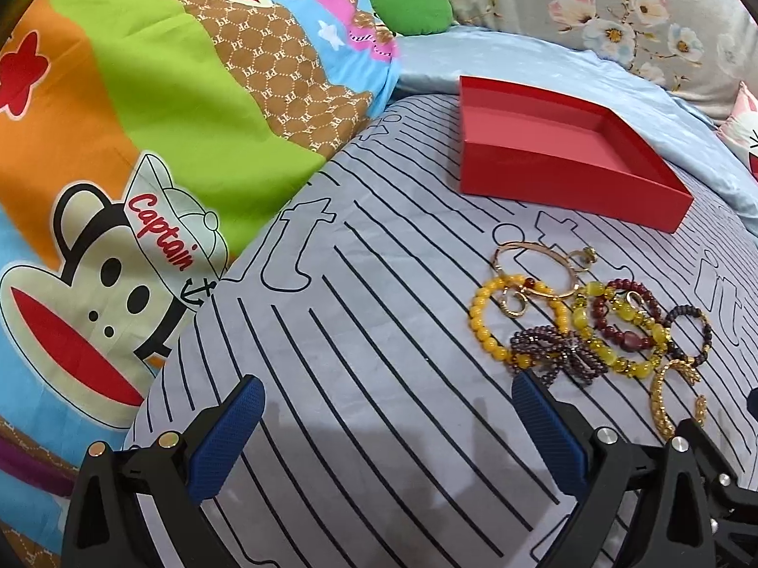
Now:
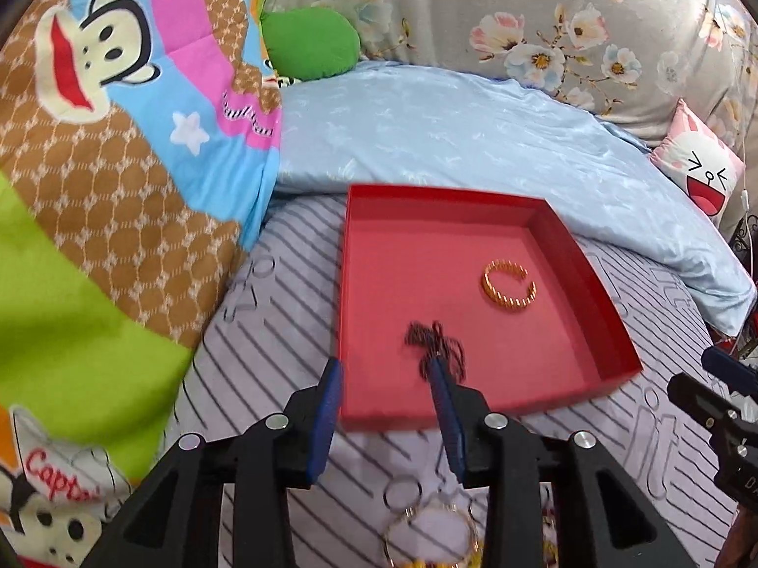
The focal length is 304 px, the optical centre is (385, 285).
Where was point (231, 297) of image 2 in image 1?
[365, 131]
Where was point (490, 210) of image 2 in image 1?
[566, 110]
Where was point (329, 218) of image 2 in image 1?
[441, 103]
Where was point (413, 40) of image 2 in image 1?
[499, 9]
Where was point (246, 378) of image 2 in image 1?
[379, 163]
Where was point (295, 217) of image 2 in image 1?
[414, 100]
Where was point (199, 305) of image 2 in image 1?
[338, 132]
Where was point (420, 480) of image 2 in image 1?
[523, 229]
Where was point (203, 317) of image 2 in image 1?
[340, 141]
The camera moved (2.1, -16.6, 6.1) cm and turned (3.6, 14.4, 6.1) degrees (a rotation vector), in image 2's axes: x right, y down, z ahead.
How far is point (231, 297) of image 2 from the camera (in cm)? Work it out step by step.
Same point in image 1: (365, 131)
Lens distortion: too large to triangulate
Depth ≈ 26.0 cm
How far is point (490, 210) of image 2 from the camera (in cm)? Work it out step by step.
Same point in image 1: (566, 110)
Lens distortion: too large to triangulate
Depth ≈ 33.8 cm
